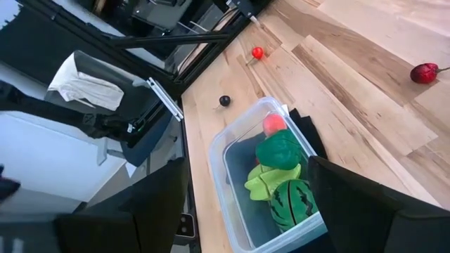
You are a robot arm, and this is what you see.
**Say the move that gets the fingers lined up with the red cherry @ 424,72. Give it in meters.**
0.200 m right; 0.024 m up

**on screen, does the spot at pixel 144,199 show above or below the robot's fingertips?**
below

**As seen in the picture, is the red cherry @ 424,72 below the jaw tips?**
no

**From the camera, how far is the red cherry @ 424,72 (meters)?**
0.247 m

